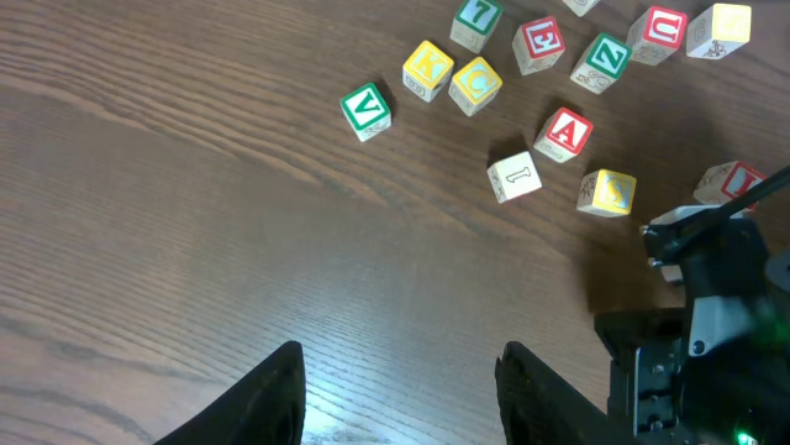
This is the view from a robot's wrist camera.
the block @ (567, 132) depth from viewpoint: 0.311 m.
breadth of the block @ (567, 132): 0.035 m.
